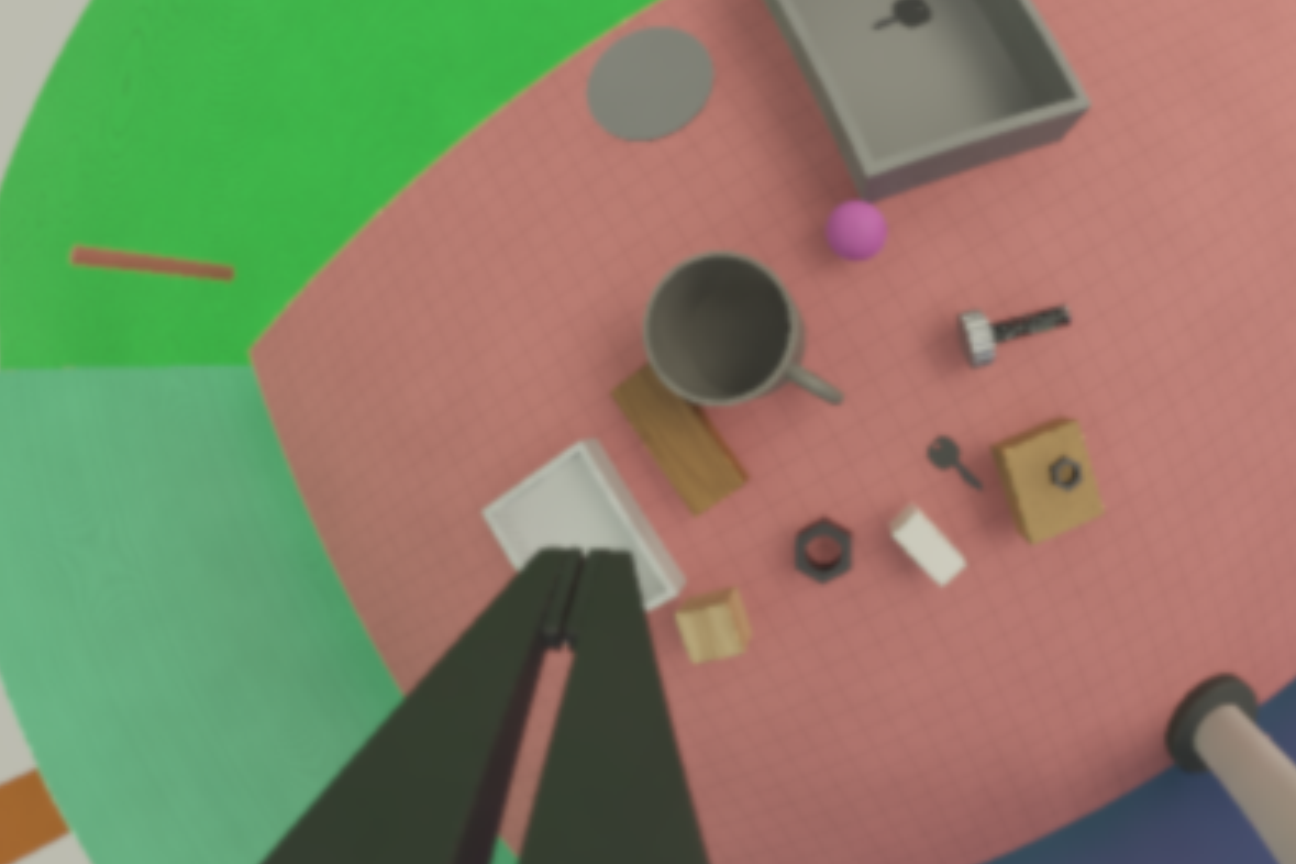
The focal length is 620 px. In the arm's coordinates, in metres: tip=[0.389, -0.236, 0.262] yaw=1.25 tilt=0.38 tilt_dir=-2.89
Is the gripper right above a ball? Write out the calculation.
Ball: pixel (855, 232)
Where the gripper would land: (786, 419)
Error right in the picture: about 0.047 m
Error up in the picture: about 0.120 m
Picture right, in the arm's axes = (cos(yaw), sin(yaw)) = (cos(1.25), sin(1.25)) = (0.315, 0.949)
Picture up, in the arm's axes = (-sin(yaw), cos(yaw)) = (-0.949, 0.315)
Move = error right * picture right + error up * picture up = 0.047 * (0.315, 0.949) + 0.120 * (-0.949, 0.315) = (-0.099, 0.082) m
New position = tip + move = (0.389, -0.236) + (-0.099, 0.082) = (0.290, -0.154) m
Length of the move = sqrt((-0.099)^2 + 0.082^2) = 0.129 m
Lined up (within 0.02 m)? 0.129 >= 0.02, so no
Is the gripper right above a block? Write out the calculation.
Block: pixel (680, 440)
Where the gripper would land: (786, 419)
Error right in the picture: about -0.067 m
Error up in the picture: about -0.014 m
Picture right, in the arm's axes = (cos(yaw), sin(yaw)) = (cos(1.25), sin(1.25)) = (0.315, 0.949)
Picture up, in the arm's axes = (-sin(yaw), cos(yaw)) = (-0.949, 0.315)
Move = error right * picture right + error up * picture up = -0.067 * (0.315, 0.949) + (-0.014) * (-0.949, 0.315) = (-0.008, -0.068) m
New position = tip + move = (0.389, -0.236) + (-0.008, -0.068) = (0.381, -0.304) m
Length of the move = sqrt((-0.008)^2 + (-0.068)^2) = 0.068 m
Lined up (within 0.02 m)? 0.068 >= 0.02, so no
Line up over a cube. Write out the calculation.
Cube: pixel (713, 624)
Where the gripper would land: (786, 419)
Error right in the picture: about -0.041 m
Error up in the picture: about -0.137 m
Picture right, in the arm's axes = (cos(yaw), sin(yaw)) = (cos(1.25), sin(1.25)) = (0.315, 0.949)
Picture up, in the arm's axes = (-sin(yaw), cos(yaw)) = (-0.949, 0.315)
Move = error right * picture right + error up * picture up = -0.041 * (0.315, 0.949) + (-0.137) * (-0.949, 0.315) = (0.117, -0.082) m
New position = tip + move = (0.389, -0.236) + (0.117, -0.082) = (0.506, -0.318) m
Length of the move = sqrt(0.117^2 + (-0.082)^2) = 0.143 m
Already lined up (within 0.02 m)? 0.143 >= 0.02, so no
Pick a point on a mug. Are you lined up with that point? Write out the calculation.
Mug: pixel (727, 331)
Where the gripper would land: (786, 419)
Error right in the picture: about -0.041 m
Error up in the picture: about 0.060 m
Picture right, in the arm's axes = (cos(yaw), sin(yaw)) = (cos(1.25), sin(1.25)) = (0.315, 0.949)
Picture up, in the arm's axes = (-sin(yaw), cos(yaw)) = (-0.949, 0.315)
Move = error right * picture right + error up * picture up = -0.041 * (0.315, 0.949) + 0.060 * (-0.949, 0.315) = (-0.070, -0.020) m
New position = tip + move = (0.389, -0.236) + (-0.070, -0.020) = (0.319, -0.256) m
Length of the move = sqrt((-0.070)^2 + (-0.020)^2) = 0.073 m
Lined up (within 0.02 m)? 0.073 >= 0.02, so no
